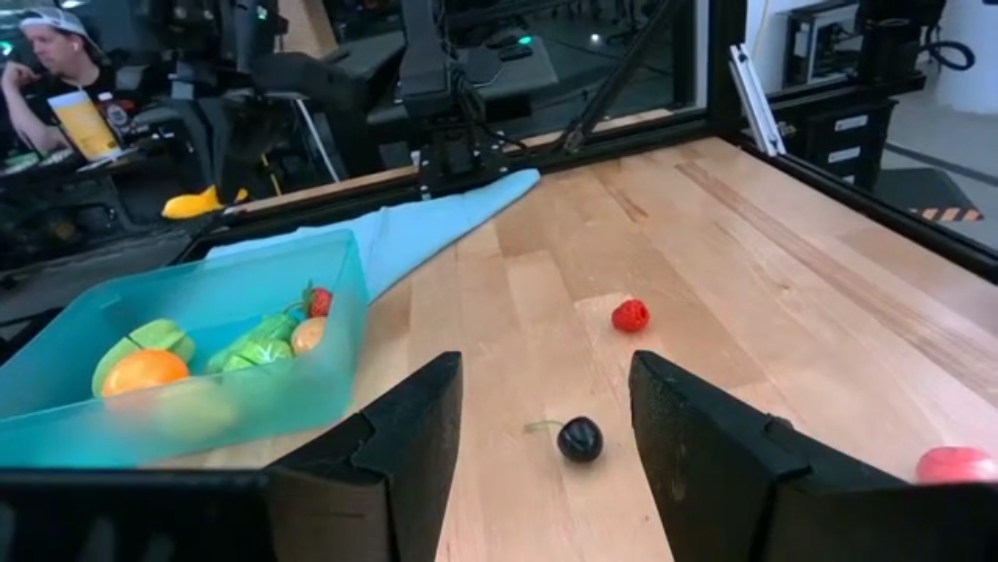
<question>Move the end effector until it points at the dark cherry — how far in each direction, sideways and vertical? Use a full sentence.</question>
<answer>Relative to where the gripper currently aims, the dark cherry lies 3.2 centimeters right and 11.8 centimeters down.</answer>
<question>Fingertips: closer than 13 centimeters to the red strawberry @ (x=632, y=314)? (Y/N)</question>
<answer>N</answer>
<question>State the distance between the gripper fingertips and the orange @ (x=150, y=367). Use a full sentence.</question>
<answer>The distance from the fingertips to the orange @ (x=150, y=367) is 37.3 centimeters.</answer>
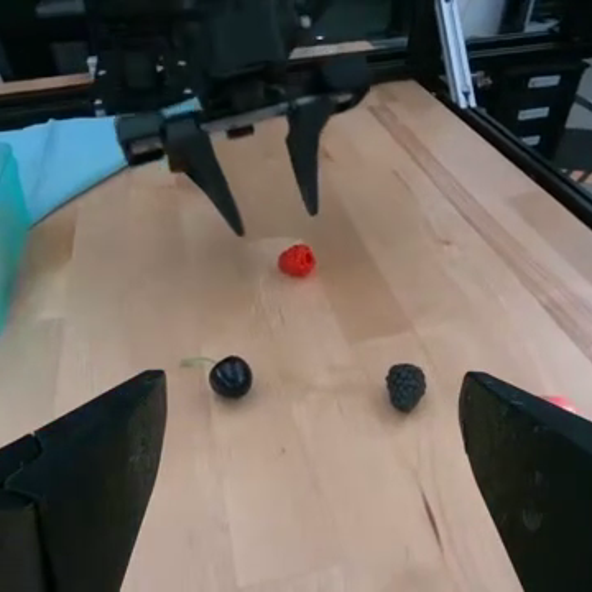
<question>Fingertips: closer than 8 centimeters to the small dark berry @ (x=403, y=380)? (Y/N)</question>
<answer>N</answer>
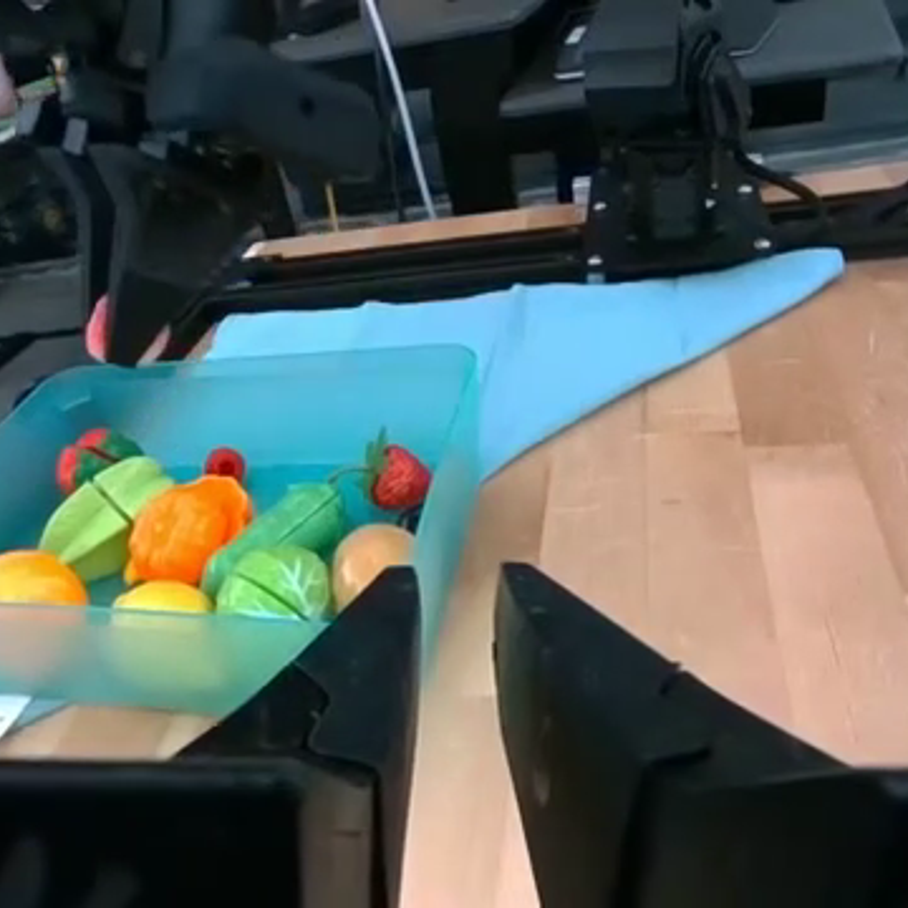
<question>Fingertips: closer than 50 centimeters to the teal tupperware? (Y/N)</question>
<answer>Y</answer>
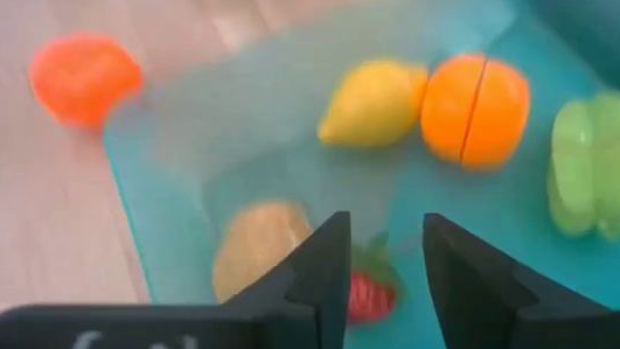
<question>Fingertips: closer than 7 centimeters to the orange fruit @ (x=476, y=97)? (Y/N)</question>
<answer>N</answer>
